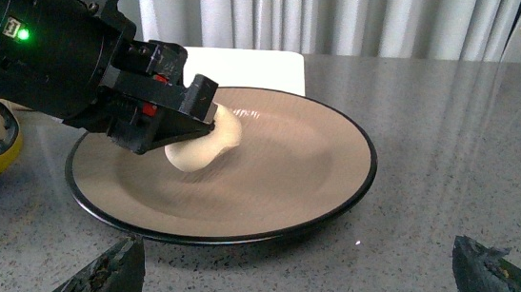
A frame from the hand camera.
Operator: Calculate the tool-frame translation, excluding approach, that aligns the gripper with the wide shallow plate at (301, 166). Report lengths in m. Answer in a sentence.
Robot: Aligning the claw with the wide shallow plate at (301, 166) in the end effector's frame takes 0.025 metres right and 0.092 metres down.
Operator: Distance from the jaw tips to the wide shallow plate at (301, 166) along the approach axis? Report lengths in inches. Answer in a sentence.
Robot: In the gripper's forward direction, the gap from the tips to the wide shallow plate at (301, 166) measures 7.7 inches.
